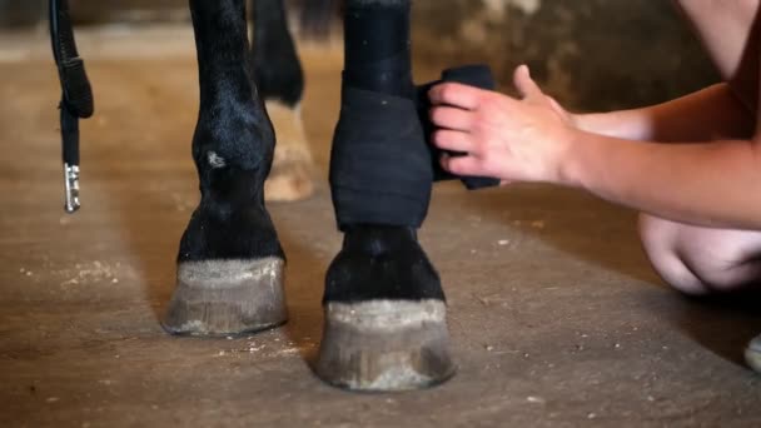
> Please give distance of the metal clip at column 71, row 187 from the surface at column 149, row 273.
0.3 metres
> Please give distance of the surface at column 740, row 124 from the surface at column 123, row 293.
0.7 metres
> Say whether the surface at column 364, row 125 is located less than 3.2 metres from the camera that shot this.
yes
